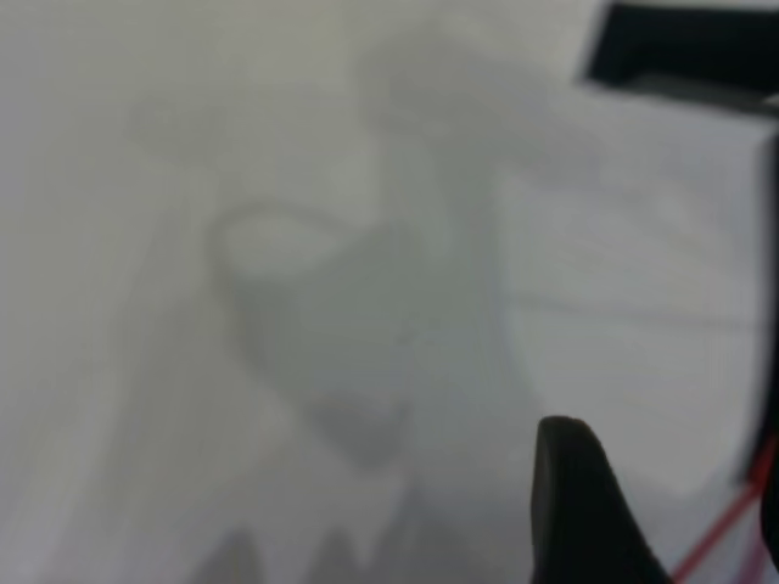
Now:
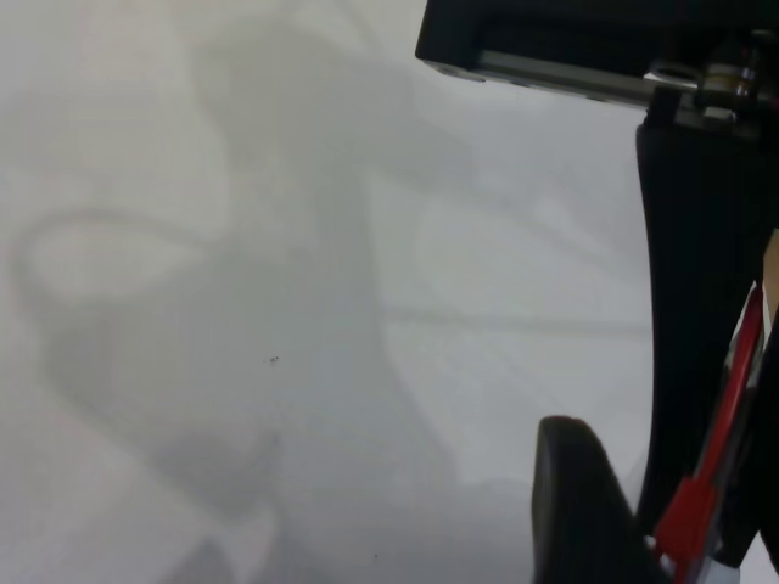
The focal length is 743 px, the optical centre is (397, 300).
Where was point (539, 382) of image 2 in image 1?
[647, 374]
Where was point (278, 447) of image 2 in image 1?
[411, 416]
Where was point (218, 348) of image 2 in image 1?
[362, 330]
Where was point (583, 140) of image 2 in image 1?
[697, 147]
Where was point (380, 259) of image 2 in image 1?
[501, 257]
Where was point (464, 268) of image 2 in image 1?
[578, 266]
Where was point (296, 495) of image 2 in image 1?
[426, 459]
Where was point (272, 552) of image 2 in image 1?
[406, 505]
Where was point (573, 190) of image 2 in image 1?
[686, 195]
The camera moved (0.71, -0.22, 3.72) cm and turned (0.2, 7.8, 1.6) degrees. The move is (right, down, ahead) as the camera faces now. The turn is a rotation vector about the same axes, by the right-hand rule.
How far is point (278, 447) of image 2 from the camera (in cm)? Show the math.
Match in image 1: (411, 416)
Lens distortion: small
With the camera's turn undone = (411, 416) rotated by (-0.2, -7.8, -1.6) degrees = (313, 420)
Disparity in x = 313 - 278 = 35 px
Pixels from centre = 313 - 397 = -84 px
Depth = (focal length × move right - pixels from centre × move ahead) / disparity = (743 × 0.71 - (-84) × 3.72) / 35 = (527.53 - (-312.48)) / 35 = 840.01 / 35 = 24.0 cm
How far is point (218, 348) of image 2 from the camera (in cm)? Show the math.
Match in image 1: (362, 330)
Lens distortion: small
With the camera's turn undone = (362, 330) rotated by (-0.2, -7.8, -1.6) degrees = (260, 336)
Disparity in x = 260 - 218 = 42 px
Pixels from centre = 260 - 397 = -137 px
Depth = (focal length × move right - pixels from centre × move ahead) / disparity = (743 × 0.71 - (-137) × 3.72) / 42 = (527.53 - (-509.64)) / 42 = 1037.17 / 42 = 24.7 cm
